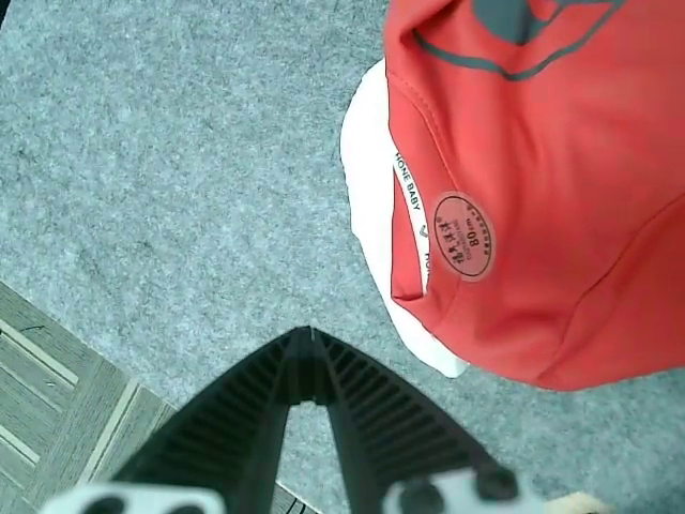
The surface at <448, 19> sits 20.7 cm from the camera.
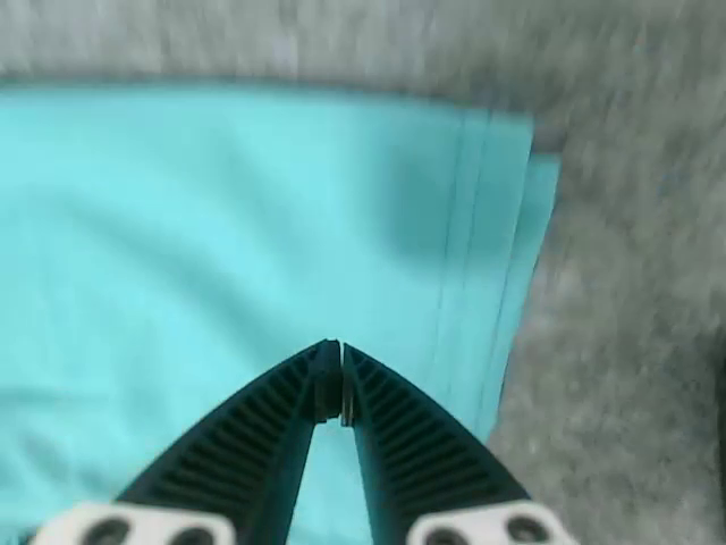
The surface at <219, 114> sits 15.1 cm from the camera.
